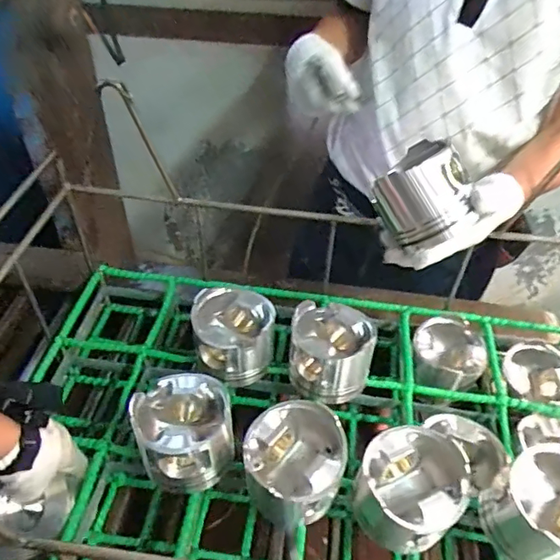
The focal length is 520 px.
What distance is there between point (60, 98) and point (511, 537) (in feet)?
3.231

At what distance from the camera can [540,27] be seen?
69.1 cm

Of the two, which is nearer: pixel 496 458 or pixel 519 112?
pixel 496 458

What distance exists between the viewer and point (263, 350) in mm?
723

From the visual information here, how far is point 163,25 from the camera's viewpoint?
118.5 centimetres

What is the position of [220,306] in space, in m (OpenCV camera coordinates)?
(-0.086, 0.039, 0.751)

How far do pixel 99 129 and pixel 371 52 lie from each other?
0.573 m

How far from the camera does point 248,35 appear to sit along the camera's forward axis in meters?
1.193

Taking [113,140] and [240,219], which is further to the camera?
[240,219]

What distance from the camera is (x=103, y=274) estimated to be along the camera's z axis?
35.28 inches

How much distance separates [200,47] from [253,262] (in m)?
0.548

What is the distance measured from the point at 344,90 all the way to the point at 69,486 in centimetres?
63.3

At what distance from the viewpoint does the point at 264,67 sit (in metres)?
1.217

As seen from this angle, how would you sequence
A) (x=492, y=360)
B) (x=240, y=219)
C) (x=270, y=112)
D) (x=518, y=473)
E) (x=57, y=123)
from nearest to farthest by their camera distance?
(x=518, y=473)
(x=492, y=360)
(x=57, y=123)
(x=270, y=112)
(x=240, y=219)

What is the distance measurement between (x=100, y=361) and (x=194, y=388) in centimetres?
24.5

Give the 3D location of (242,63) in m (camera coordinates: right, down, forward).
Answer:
(-0.090, -0.518, 1.242)

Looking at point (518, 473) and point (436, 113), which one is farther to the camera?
point (436, 113)

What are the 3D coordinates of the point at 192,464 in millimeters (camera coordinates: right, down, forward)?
(-100, 211, 592)

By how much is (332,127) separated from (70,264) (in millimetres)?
596

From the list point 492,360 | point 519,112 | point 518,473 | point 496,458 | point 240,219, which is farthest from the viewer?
point 240,219

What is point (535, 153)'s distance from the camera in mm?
776

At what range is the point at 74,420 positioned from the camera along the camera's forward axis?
78.6 cm

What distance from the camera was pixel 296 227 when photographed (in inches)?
42.09
